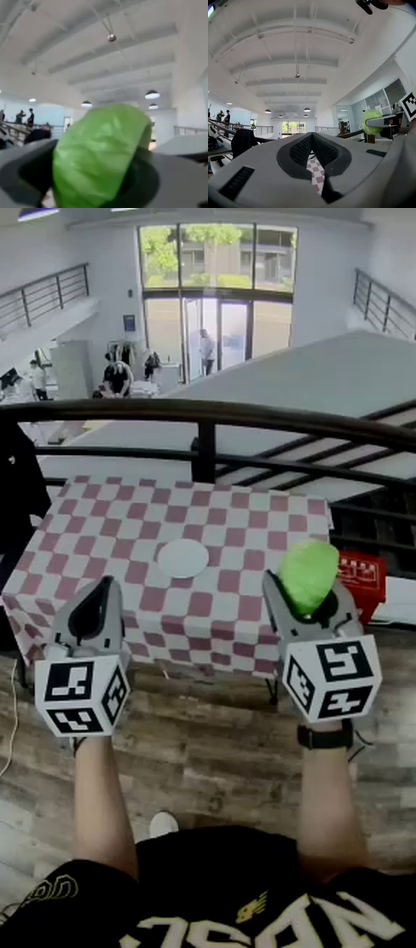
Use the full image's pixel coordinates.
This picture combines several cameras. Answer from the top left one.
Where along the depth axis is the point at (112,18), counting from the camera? About 214.4 cm.
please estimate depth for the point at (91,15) About 215.1 cm.
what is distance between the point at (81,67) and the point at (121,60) About 192.1 cm.
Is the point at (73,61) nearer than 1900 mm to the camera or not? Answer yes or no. No.
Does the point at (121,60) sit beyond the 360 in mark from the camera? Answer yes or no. No.
